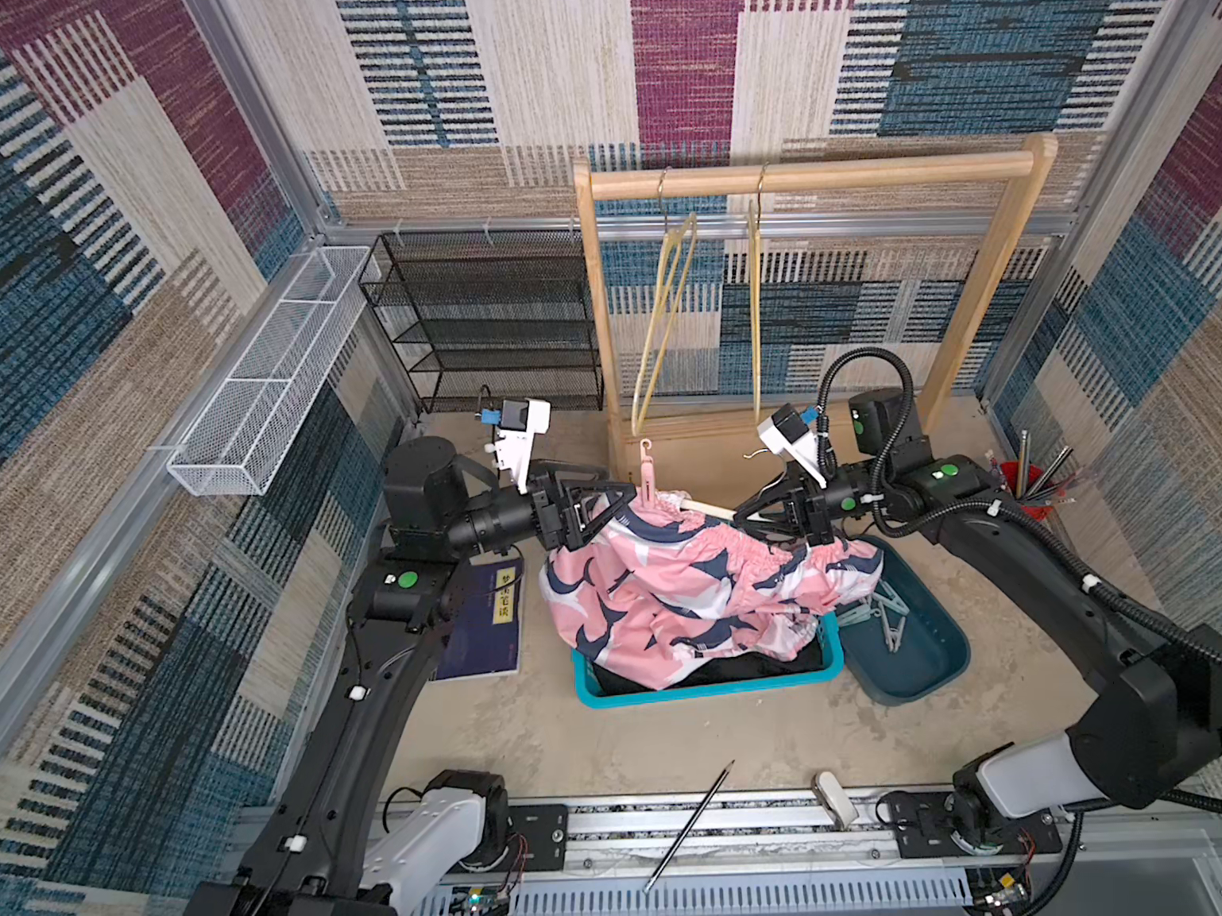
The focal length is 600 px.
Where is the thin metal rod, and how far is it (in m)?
(718, 784), 0.789 m
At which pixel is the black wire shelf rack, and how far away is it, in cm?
(481, 321), 111.6 cm
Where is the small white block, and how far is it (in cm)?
(830, 797), 75.3 cm
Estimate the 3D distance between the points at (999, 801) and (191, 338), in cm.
104.3
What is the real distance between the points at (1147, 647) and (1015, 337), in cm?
83.3
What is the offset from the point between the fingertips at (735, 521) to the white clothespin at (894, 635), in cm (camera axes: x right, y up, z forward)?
25.6, -19.2, 20.2
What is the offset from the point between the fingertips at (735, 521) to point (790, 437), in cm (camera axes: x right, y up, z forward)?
5.4, 9.5, -5.6
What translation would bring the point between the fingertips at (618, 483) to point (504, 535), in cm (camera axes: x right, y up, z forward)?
-10.3, -4.7, -6.6
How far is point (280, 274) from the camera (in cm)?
86.3
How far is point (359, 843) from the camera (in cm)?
41.4
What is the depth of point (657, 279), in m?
0.707
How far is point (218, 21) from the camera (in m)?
0.722
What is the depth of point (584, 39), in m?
0.760
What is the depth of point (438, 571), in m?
0.515
